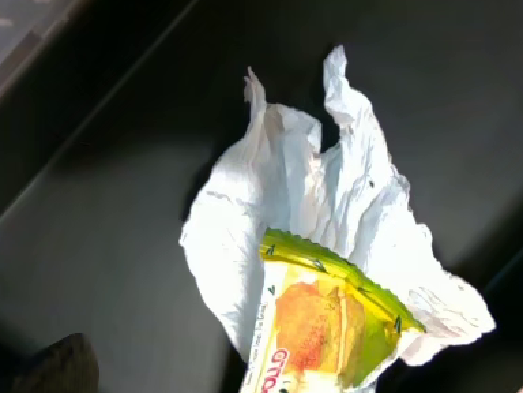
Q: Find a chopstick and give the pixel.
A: Not in frame.
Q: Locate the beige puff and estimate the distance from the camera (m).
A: Not visible.
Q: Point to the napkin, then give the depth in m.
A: x=323, y=199, 0.157 meters
